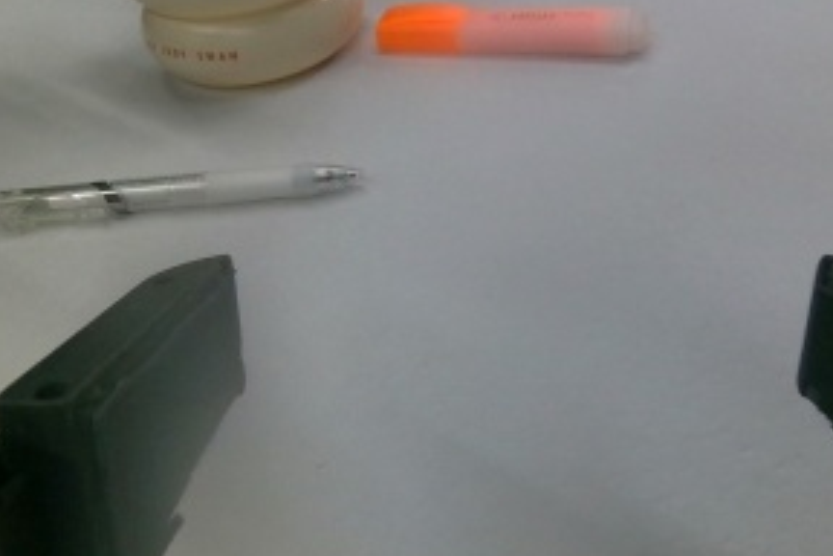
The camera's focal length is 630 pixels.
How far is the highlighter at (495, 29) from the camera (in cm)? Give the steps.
Real size ≈ 11.8 cm
Edge pixels: (377, 28), (646, 32)
Apparent size = √((646 - 377)² + (32 - 28)²) = 269 px
Depth = focal length · real size / apparent size = 630 · 11.8 / 269 = 27.6 cm
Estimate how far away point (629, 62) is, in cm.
26.6
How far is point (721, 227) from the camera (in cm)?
19.1
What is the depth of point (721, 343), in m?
0.161
